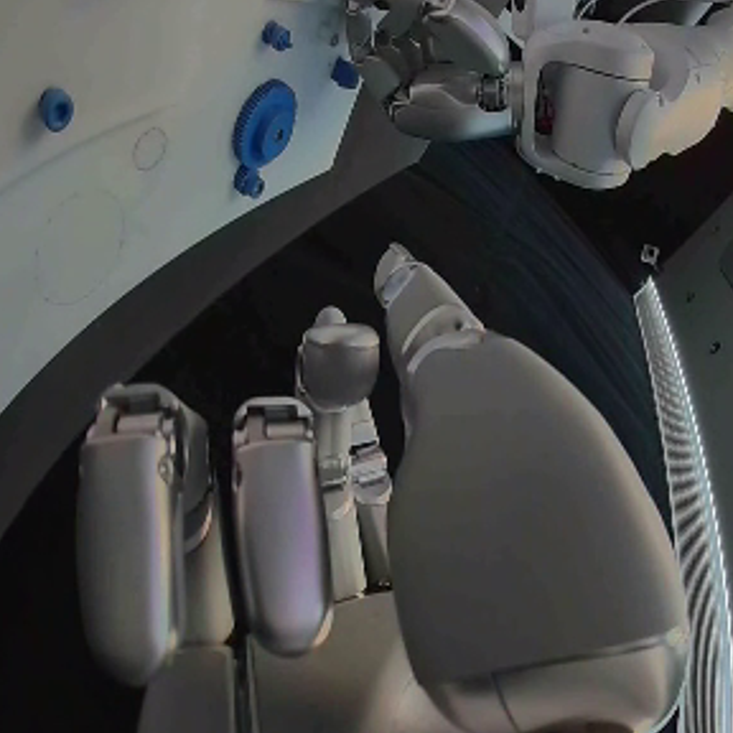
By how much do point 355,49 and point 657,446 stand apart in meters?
2.122

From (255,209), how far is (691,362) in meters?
2.503

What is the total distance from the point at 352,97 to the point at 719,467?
6.491ft

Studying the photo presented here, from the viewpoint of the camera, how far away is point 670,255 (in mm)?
2151

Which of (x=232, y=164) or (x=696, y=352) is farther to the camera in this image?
(x=696, y=352)

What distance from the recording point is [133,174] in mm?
174

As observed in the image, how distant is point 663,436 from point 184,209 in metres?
2.281

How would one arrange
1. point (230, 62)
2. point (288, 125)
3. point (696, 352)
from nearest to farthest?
point (230, 62) < point (288, 125) < point (696, 352)

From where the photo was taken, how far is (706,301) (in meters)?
1.640

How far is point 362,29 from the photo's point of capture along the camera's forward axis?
224mm

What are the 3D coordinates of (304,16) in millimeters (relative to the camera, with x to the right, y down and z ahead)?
(-53, -203, 204)

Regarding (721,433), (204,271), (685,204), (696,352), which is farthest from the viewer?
(685,204)

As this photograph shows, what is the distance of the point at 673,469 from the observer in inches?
51.91

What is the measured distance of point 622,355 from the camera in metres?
1.668

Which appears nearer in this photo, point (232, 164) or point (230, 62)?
point (230, 62)

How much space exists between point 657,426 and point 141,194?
2369 mm

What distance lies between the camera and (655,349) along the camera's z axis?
1.912 m

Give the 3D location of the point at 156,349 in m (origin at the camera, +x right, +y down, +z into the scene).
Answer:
(-0.215, -0.015, 0.321)

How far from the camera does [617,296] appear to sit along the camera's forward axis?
2117 millimetres

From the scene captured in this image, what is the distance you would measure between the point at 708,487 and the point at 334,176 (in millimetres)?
1917

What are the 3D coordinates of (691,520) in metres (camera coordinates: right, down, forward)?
(1.516, 0.578, 1.078)

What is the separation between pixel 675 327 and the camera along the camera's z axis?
1843 millimetres
